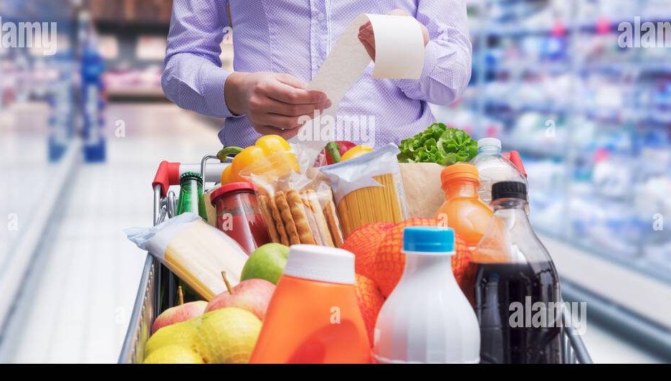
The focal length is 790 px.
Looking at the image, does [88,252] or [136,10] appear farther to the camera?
[136,10]

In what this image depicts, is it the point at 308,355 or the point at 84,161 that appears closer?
the point at 308,355

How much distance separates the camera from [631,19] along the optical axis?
5231mm

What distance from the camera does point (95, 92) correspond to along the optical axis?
13819 millimetres

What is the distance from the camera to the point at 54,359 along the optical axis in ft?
12.4

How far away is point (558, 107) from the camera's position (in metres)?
6.29

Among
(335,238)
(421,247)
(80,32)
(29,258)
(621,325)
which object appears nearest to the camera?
(421,247)

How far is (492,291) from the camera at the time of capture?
2.84ft

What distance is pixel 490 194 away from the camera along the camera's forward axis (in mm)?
1122

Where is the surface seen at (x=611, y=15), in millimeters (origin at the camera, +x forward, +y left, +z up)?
(5432, -1918, 1214)

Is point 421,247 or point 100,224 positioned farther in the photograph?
point 100,224

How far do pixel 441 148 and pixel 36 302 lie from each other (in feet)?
14.3

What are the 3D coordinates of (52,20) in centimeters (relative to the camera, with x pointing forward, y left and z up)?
(1062, 383, 230)

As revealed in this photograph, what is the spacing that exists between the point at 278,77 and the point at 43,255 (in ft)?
17.8

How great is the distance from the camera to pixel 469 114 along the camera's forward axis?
7.94 metres

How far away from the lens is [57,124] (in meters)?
11.2

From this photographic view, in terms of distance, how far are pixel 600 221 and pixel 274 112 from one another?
15.5 feet

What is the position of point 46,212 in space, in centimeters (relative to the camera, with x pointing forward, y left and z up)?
(726, 265, -20)

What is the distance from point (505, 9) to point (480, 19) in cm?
39

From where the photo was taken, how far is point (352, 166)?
117 cm

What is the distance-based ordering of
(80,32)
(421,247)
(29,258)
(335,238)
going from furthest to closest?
1. (80,32)
2. (29,258)
3. (335,238)
4. (421,247)

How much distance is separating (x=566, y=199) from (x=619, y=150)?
73 centimetres

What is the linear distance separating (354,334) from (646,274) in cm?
455
